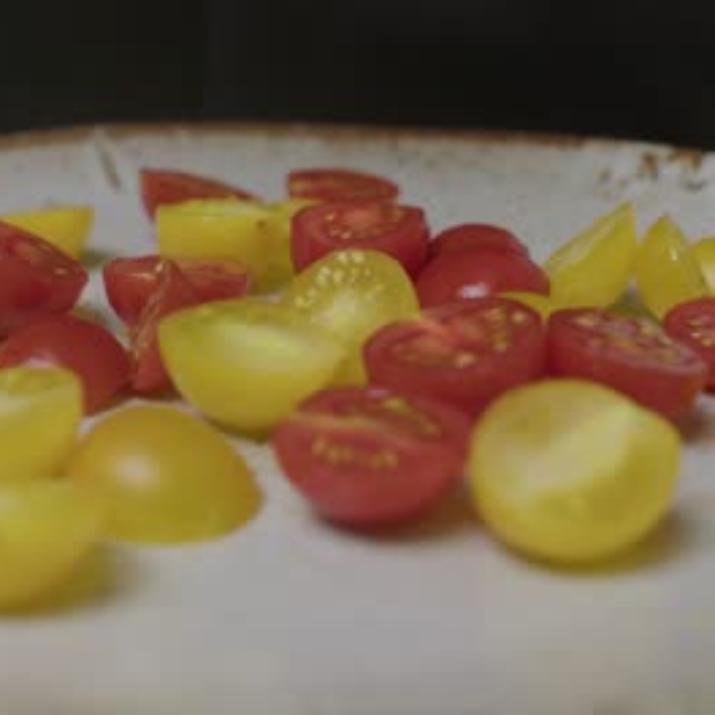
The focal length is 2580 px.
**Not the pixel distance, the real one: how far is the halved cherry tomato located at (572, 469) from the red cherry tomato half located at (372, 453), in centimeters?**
Approximately 2.5 cm.

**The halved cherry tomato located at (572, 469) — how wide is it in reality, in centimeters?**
Approximately 2.6 cm.

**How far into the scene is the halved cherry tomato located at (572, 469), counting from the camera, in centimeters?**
Approximately 31.7 cm.

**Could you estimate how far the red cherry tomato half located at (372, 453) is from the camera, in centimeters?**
Approximately 32.4 cm.

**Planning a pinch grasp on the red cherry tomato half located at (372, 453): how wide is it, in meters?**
Approximately 0.024 m.

